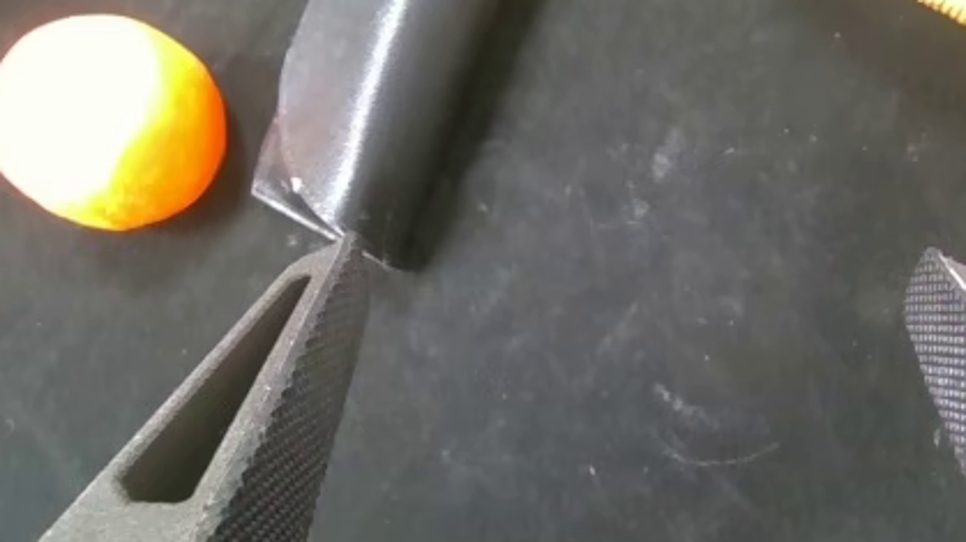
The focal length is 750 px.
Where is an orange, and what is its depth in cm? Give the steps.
Location: (107, 118)
Endpoints: (59, 215), (153, 28)
Span in pixels = sqrt((153 - 59)^2 + (215 - 28)^2) = 209 px
Real span ≈ 7.3 cm
Depth = focal length * real span / span in pixels = 750 * 7.3 / 209 = 26.2 cm
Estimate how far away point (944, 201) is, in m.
0.219
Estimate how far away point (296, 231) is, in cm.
27.1
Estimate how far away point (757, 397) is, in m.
0.223
